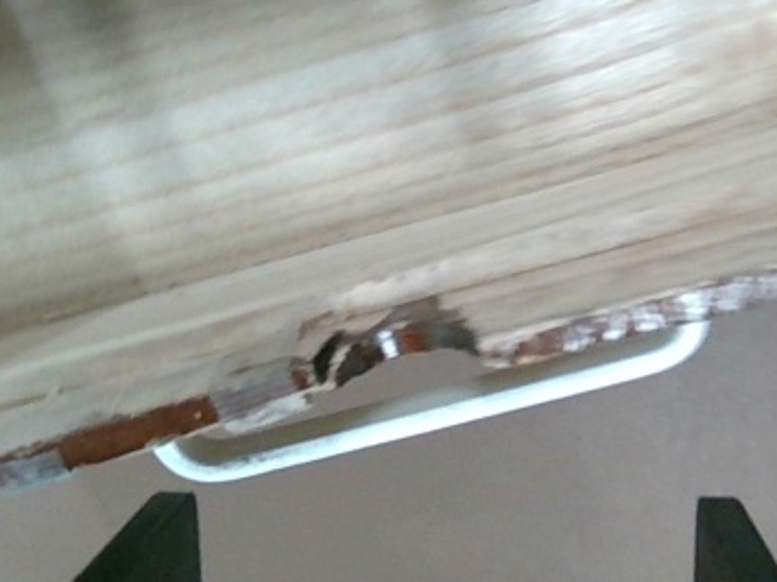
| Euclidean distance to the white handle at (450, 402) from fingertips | 84 mm |
